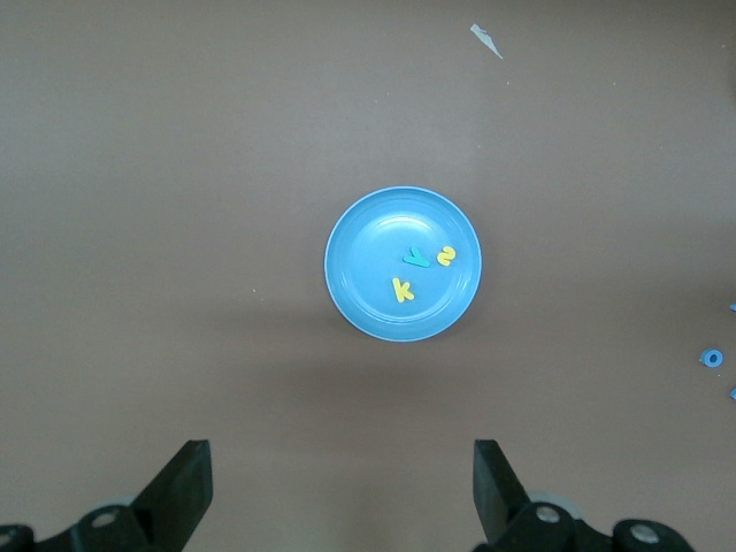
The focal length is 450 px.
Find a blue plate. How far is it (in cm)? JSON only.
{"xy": [403, 255], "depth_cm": 57.9}
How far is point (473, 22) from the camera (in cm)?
54.6
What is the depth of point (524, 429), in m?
0.62
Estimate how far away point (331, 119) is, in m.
0.56
